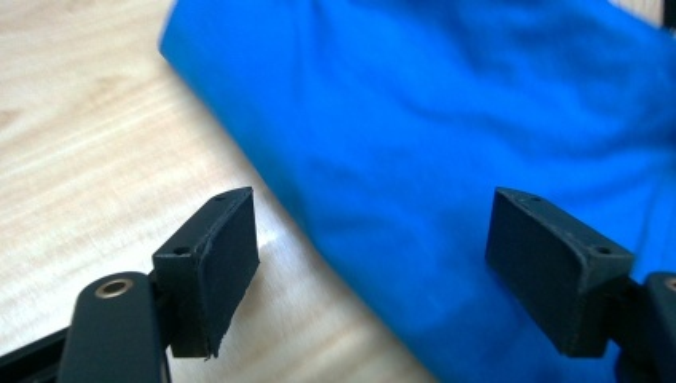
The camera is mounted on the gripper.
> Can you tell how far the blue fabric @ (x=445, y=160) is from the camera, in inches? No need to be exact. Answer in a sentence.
From where the picture was taken, the blue fabric @ (x=445, y=160) is about 4 in away.
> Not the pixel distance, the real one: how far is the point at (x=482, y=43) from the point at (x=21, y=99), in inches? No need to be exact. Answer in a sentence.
The direct distance between the point at (x=482, y=43) and the point at (x=21, y=99) works out to 7 in.
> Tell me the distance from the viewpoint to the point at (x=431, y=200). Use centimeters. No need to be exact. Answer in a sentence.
The camera sees the point at (x=431, y=200) at a depth of 10 cm.
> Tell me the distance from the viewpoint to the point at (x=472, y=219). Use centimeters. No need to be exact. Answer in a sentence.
Along the camera's viewing axis, the point at (x=472, y=219) is 10 cm out.
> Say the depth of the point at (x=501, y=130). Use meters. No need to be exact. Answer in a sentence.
The z-distance from the camera to the point at (x=501, y=130) is 0.12 m.
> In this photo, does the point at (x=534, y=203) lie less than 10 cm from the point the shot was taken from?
yes
